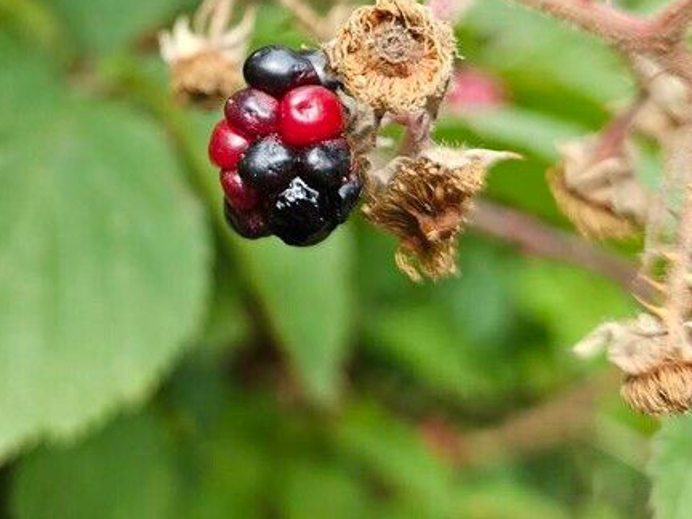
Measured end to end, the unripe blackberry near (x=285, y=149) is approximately 16 mm.
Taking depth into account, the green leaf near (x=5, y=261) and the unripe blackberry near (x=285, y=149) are 75 mm apart.
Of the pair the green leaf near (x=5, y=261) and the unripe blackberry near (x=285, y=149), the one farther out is the green leaf.
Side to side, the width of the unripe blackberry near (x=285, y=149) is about 11 mm.
